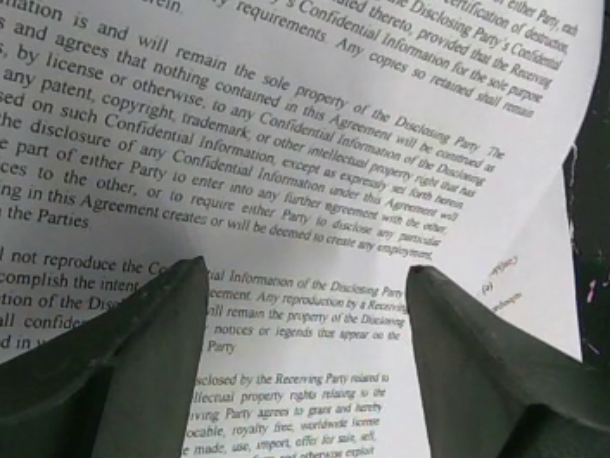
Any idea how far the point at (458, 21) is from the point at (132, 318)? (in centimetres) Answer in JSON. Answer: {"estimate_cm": 11.7}
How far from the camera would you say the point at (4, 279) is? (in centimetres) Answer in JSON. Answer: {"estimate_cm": 13.1}
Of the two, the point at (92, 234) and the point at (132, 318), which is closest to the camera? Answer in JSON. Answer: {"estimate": "point at (132, 318)"}
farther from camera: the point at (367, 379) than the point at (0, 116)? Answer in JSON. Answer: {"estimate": true}
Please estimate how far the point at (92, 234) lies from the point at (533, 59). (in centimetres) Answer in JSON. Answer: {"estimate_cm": 13.3}
